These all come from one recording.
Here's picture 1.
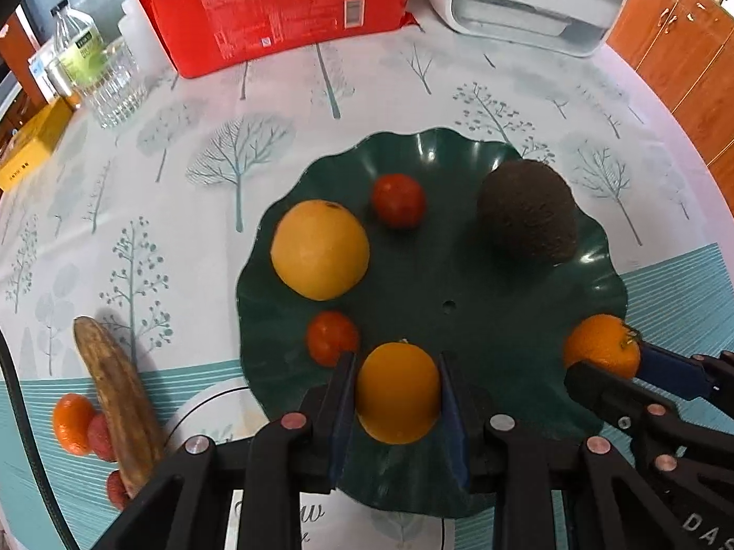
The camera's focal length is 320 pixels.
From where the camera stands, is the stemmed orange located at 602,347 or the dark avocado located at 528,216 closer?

The stemmed orange

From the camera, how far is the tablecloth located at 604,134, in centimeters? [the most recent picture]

~27 centimeters

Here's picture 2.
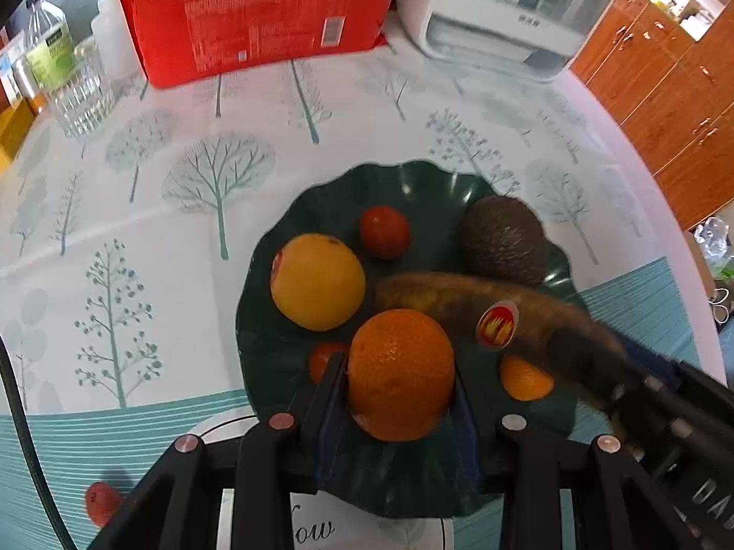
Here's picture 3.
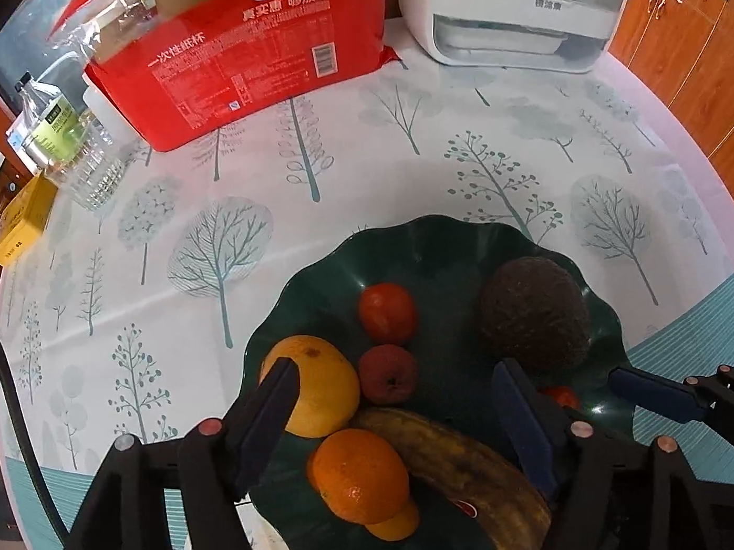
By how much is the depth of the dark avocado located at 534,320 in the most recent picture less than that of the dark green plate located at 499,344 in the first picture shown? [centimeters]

4 centimeters

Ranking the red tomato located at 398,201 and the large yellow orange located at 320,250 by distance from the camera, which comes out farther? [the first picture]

The red tomato

